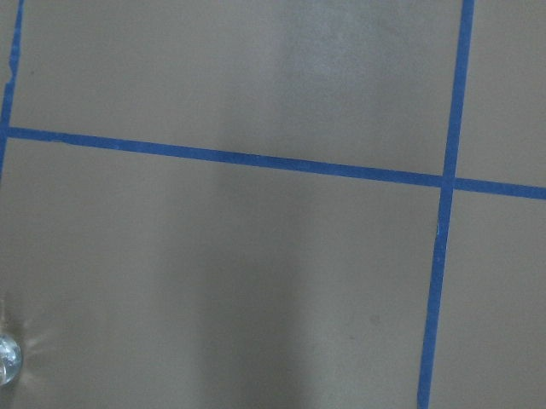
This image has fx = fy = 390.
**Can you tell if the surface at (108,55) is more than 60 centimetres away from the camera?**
no

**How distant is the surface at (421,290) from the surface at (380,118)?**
approx. 14.9 centimetres

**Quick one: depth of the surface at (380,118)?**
approx. 33.7 centimetres

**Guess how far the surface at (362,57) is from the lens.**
approx. 34.0 centimetres

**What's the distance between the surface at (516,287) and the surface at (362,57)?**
approx. 23.1 centimetres

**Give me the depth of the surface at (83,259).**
approx. 35.3 centimetres

